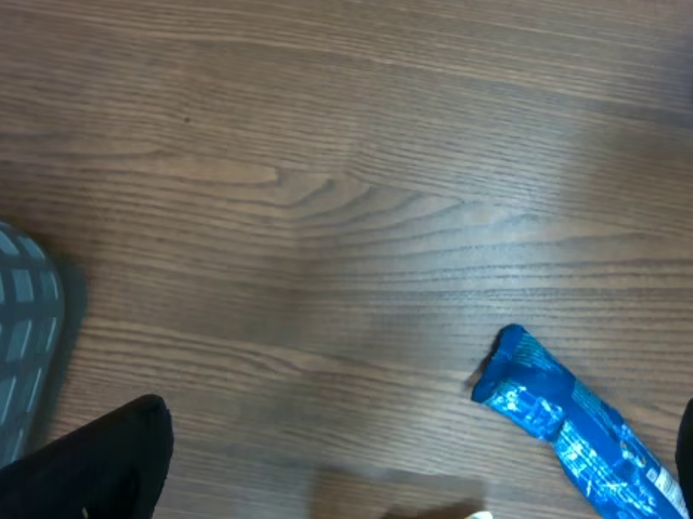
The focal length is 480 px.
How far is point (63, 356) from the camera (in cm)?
32.7
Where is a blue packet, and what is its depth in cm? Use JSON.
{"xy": [527, 386], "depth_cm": 30.8}
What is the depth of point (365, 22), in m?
0.351
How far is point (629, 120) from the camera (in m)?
0.355
